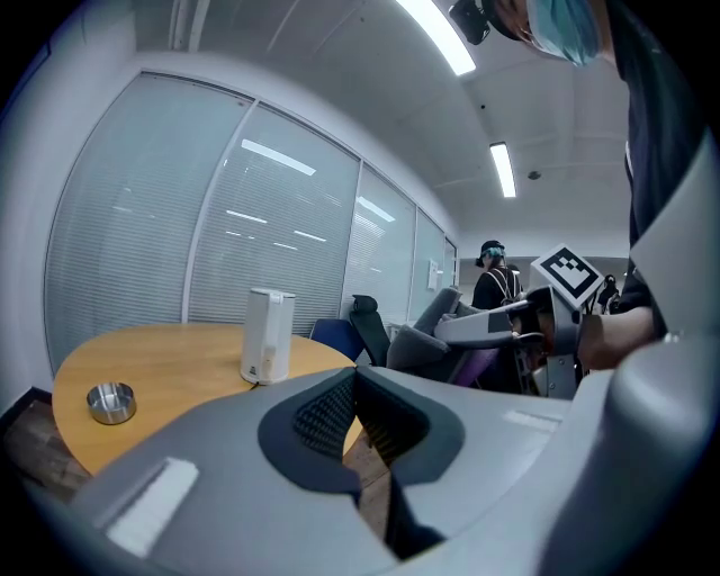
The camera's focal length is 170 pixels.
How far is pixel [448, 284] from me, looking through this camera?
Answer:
Approximately 3.33 metres
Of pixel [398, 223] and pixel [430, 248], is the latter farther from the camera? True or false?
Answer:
True
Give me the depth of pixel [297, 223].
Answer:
Approximately 1.11 metres
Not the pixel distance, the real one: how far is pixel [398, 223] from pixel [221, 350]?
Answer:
Approximately 2.00 metres
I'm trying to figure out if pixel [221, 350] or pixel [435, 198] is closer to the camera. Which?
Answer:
Pixel [221, 350]
